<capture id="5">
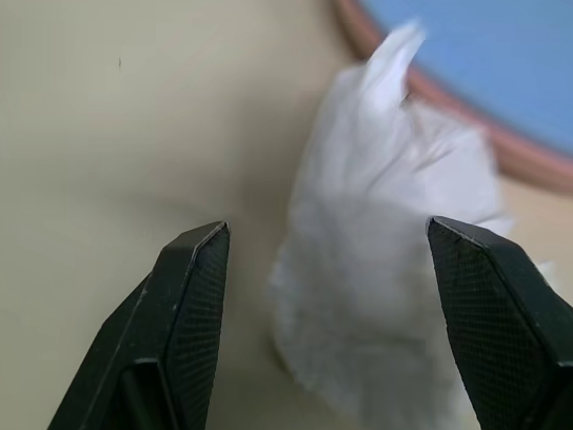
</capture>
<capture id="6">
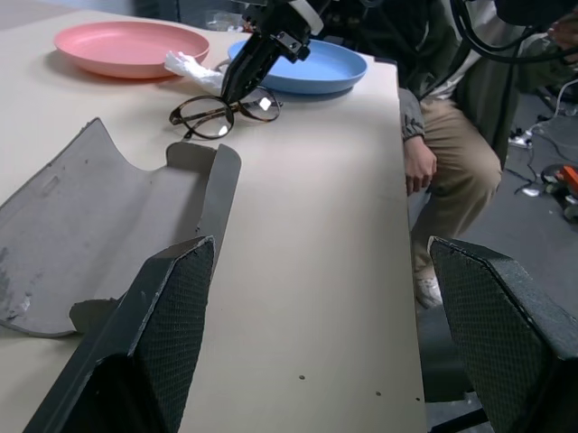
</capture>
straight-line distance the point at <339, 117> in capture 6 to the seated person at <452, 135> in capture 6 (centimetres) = 68.0
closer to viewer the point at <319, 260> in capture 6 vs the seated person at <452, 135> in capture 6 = point at <319, 260> in capture 6
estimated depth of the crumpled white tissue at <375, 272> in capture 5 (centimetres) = 9.8
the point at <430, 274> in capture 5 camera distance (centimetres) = 9.8
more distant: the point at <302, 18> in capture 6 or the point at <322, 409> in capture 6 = point at <302, 18> in capture 6
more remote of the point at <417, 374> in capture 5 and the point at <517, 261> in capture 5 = point at <417, 374> in capture 5
